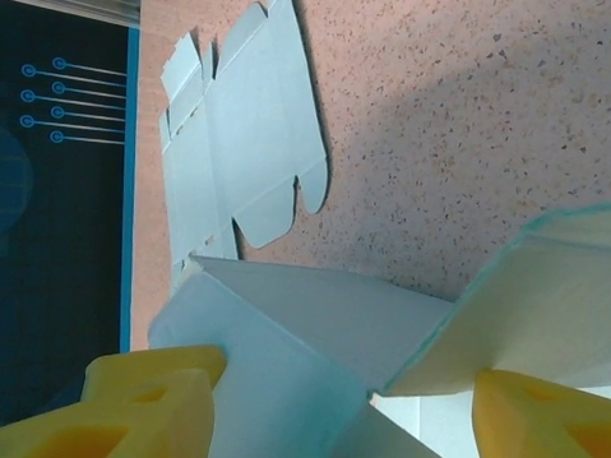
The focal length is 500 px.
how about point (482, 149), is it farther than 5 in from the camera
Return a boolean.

True

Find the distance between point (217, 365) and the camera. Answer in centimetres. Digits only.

14

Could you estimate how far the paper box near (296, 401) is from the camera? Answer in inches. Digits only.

4

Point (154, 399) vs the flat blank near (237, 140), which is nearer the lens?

point (154, 399)

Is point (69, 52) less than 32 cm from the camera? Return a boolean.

False

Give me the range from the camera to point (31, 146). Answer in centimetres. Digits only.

74

